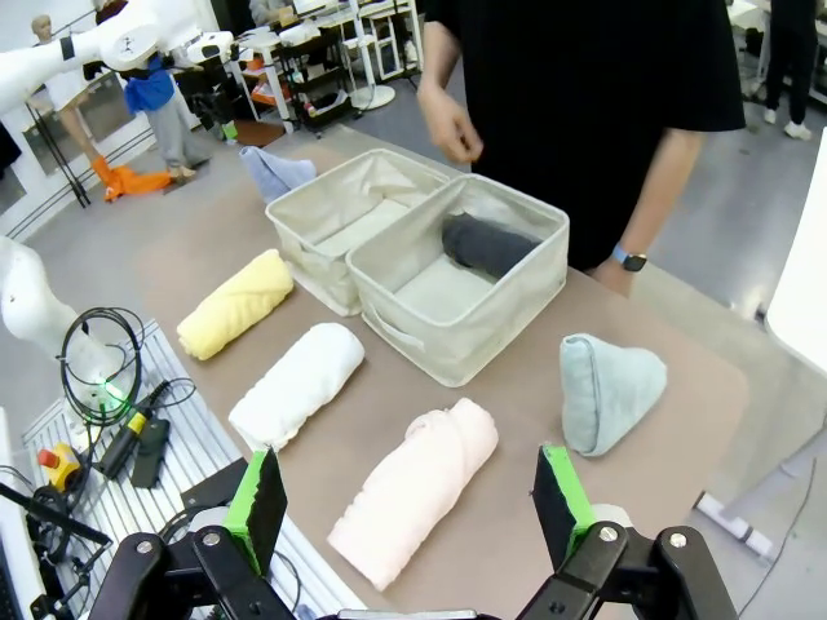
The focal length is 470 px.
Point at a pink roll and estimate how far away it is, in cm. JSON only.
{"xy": [416, 487], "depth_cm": 49.9}
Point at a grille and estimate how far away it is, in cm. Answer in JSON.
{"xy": [189, 447], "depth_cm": 82.6}
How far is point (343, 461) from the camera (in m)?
0.613
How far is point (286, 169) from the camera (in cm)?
95.7
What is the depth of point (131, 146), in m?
3.555
